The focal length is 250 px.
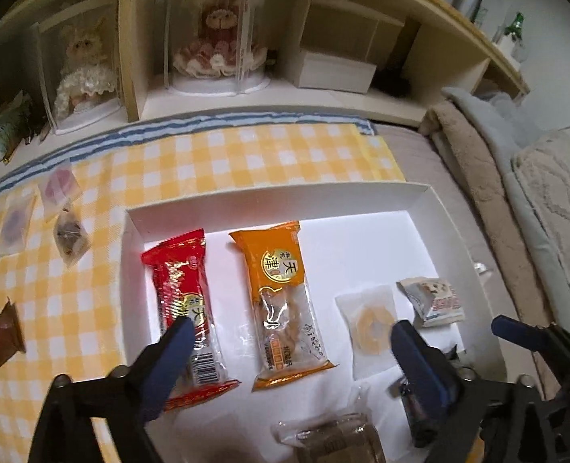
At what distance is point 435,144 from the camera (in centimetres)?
43.1

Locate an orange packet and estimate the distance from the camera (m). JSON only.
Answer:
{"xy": [283, 291], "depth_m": 0.182}

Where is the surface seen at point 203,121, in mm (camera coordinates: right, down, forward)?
(-100, -137, 284)

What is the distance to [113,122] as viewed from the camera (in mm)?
267

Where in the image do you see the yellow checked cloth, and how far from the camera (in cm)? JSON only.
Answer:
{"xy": [231, 158], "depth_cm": 24.8}

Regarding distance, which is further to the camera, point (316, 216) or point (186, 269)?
point (316, 216)

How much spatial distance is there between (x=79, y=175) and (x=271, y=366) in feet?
0.875

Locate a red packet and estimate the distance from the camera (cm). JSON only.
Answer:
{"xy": [182, 291], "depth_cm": 16.6}

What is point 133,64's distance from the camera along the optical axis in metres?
0.231

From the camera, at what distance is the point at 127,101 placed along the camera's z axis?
0.786 ft

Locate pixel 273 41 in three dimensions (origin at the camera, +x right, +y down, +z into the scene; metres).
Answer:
(-0.023, -0.354, 0.379)

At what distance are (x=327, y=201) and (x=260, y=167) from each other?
0.252 feet

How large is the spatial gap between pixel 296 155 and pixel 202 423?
0.847ft

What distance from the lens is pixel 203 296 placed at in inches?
6.63

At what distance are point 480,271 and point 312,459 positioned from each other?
0.317m

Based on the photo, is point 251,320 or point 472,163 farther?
point 472,163

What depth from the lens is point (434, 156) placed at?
1.319ft

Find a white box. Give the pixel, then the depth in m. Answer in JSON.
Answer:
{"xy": [275, 198], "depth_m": 0.204}

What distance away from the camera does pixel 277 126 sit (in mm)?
286

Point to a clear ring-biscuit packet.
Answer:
(372, 323)

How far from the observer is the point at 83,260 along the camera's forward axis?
0.168 meters

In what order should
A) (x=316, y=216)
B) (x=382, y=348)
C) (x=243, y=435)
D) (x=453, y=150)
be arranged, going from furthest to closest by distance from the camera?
(x=453, y=150), (x=316, y=216), (x=382, y=348), (x=243, y=435)
